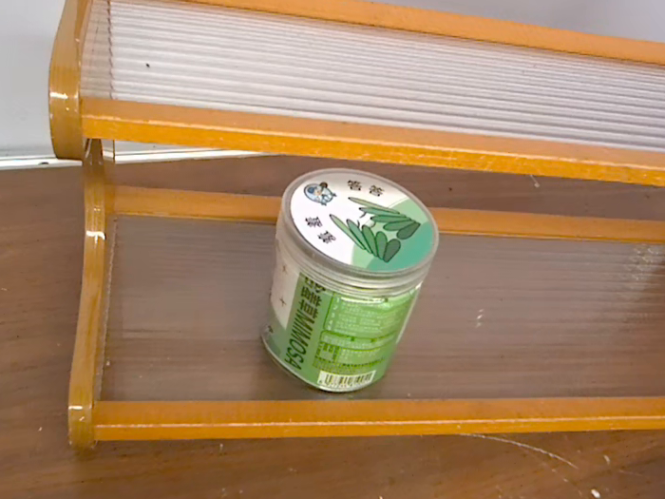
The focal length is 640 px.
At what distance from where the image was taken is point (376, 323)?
334 millimetres

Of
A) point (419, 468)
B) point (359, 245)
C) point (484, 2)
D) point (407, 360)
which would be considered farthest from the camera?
point (484, 2)

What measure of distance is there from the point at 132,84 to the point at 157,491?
18.4 cm

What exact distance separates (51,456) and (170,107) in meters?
0.18

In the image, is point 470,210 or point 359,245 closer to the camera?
point 359,245

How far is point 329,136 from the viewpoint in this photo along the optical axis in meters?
0.27

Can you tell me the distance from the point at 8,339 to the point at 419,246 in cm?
23.8

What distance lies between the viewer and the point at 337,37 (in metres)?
0.36

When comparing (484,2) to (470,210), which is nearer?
(470,210)

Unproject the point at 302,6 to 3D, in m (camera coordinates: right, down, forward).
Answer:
(-0.017, -0.127, 0.371)

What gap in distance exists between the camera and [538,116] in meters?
0.34

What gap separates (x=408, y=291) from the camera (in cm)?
33.1

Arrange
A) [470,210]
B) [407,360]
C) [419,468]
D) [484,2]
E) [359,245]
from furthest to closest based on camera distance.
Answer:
[484,2] > [470,210] > [407,360] > [419,468] > [359,245]

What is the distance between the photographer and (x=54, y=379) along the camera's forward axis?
349 mm

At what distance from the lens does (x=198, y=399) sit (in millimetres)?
333

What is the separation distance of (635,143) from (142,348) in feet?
0.95

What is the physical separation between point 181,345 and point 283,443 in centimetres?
8.0

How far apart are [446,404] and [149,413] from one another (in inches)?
6.52

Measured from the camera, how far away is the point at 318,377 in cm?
35.5

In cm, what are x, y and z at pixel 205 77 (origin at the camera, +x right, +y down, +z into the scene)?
(-5.8, -7.2, 29.4)

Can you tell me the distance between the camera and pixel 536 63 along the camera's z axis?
0.39 metres

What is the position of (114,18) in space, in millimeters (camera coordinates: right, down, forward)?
(-109, -107, 324)
